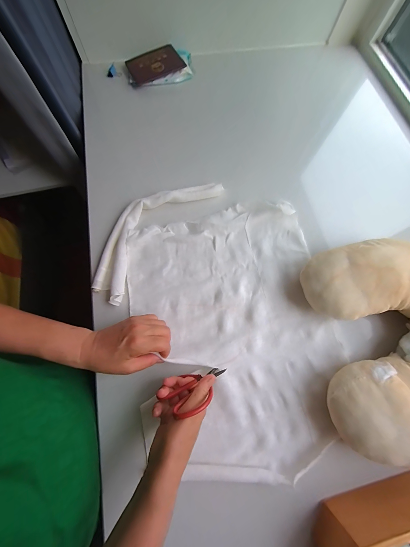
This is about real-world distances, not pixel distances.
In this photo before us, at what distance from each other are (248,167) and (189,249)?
0.837 meters

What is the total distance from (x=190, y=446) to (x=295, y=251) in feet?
1.282

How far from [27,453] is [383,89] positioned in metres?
1.241

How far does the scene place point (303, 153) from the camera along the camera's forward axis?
1068mm

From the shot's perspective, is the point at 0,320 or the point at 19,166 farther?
the point at 19,166

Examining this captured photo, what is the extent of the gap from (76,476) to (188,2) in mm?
953

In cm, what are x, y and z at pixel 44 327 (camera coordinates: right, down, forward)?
(-23.2, 7.8, 30.0)

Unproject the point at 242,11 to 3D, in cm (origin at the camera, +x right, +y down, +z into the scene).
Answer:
(9.7, -68.3, 54.3)

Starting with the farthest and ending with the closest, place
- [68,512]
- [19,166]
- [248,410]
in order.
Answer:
1. [19,166]
2. [248,410]
3. [68,512]

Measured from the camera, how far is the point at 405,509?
282 millimetres

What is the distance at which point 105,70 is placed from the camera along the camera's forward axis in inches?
23.81

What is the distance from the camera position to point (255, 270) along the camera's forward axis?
43.2 centimetres

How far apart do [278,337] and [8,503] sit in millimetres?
389

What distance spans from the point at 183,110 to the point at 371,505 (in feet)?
3.329

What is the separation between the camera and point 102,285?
1.338 ft

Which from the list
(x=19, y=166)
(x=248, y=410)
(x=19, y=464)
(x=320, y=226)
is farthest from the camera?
(x=320, y=226)

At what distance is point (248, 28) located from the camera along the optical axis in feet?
1.900

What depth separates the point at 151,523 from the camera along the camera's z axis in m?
0.220

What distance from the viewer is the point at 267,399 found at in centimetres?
36.6

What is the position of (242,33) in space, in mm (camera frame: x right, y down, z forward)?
(105, -674, 586)

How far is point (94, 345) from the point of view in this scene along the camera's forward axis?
297 millimetres

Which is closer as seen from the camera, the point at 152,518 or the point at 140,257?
the point at 152,518

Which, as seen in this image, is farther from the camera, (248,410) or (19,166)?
(19,166)
